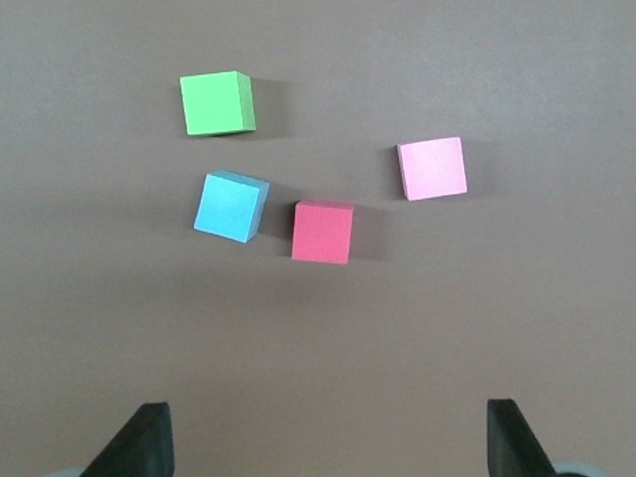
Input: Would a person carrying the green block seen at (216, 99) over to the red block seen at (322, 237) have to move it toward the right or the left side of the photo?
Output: right
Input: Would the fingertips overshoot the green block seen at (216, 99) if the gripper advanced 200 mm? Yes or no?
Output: no
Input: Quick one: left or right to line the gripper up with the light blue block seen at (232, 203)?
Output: left
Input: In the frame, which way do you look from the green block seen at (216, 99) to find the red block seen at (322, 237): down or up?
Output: down
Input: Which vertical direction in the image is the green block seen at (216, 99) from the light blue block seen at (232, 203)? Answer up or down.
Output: up
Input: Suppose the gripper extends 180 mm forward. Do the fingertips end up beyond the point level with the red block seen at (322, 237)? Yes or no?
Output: no
